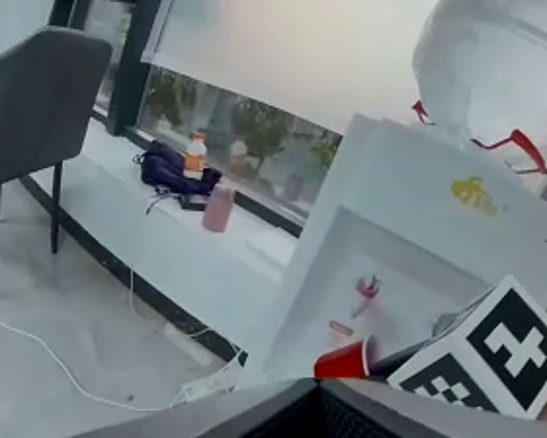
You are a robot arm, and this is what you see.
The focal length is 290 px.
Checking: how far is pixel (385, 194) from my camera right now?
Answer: 27.8 cm
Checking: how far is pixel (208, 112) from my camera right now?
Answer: 121.9 cm
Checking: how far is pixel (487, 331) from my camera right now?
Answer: 12.4 cm
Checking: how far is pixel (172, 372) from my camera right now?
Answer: 83.5 cm
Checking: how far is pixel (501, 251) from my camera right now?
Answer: 24.1 cm
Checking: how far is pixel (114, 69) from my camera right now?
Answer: 145.2 cm
